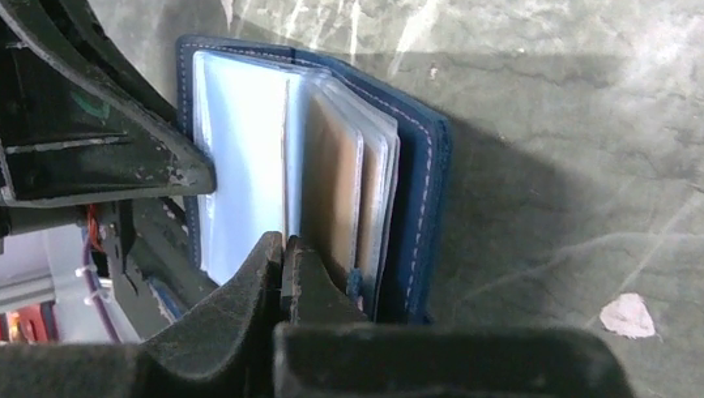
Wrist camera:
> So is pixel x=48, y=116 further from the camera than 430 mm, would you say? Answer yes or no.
no
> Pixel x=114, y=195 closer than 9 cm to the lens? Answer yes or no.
no
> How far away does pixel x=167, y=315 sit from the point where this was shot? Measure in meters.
It's 0.33 m away.
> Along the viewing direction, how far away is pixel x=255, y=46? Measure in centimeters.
I'd say 19 cm.
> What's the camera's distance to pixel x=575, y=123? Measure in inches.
Roughly 5 in from the viewpoint.
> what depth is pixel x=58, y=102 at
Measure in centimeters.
Pixel x=58, y=102 sits about 21 cm away.
